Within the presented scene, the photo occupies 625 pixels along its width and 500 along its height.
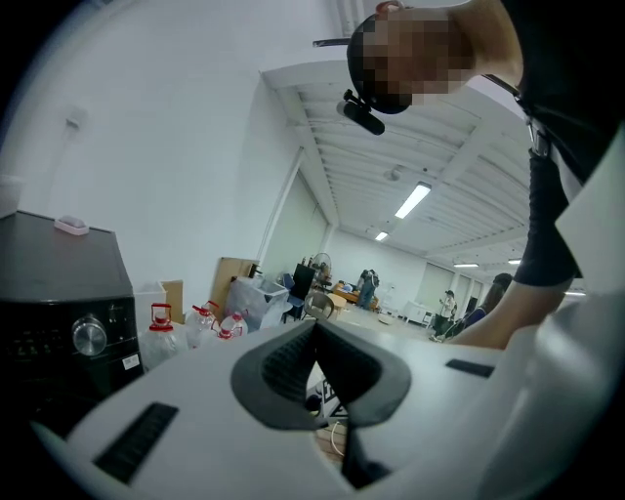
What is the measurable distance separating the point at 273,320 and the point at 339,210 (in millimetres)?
3731

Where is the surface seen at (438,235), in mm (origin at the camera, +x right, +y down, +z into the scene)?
(3283, -347, 3178)

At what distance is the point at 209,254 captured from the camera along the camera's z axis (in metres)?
1.11

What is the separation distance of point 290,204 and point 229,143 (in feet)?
5.05

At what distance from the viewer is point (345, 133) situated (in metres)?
1.55

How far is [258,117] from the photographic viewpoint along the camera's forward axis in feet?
3.35

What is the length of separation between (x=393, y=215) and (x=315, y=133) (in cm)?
257.2

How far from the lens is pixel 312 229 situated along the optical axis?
3.86 meters

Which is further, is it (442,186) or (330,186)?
(330,186)

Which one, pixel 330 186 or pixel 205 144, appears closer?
pixel 205 144

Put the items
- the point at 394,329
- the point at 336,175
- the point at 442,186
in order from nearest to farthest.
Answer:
the point at 442,186
the point at 336,175
the point at 394,329

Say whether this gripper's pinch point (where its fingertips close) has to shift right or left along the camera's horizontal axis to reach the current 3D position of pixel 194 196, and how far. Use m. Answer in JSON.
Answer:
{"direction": "left", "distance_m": 0.839}

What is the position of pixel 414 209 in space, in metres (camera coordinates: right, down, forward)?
(1.975, -0.775, 2.509)

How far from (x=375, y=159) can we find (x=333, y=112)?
87.6 cm

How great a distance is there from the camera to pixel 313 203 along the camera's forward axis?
3456 millimetres

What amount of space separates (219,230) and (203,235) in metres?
0.15

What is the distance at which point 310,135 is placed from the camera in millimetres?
1723

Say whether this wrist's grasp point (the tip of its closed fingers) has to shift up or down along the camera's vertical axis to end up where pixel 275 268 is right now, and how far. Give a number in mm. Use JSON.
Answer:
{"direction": "down", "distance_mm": 295}

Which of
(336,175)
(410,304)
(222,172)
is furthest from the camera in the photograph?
(410,304)

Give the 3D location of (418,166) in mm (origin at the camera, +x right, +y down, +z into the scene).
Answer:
(1382, -1089, 1555)

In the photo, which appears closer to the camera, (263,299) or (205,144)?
(205,144)

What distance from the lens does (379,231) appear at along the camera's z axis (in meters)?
4.83

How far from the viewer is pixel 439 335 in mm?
3669

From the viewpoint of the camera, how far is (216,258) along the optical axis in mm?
1194

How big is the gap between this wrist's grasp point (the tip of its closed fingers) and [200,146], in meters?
1.23

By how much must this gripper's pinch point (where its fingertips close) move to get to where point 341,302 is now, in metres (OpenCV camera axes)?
(0.622, 1.148, 3.081)

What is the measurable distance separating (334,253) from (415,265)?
10.934 ft
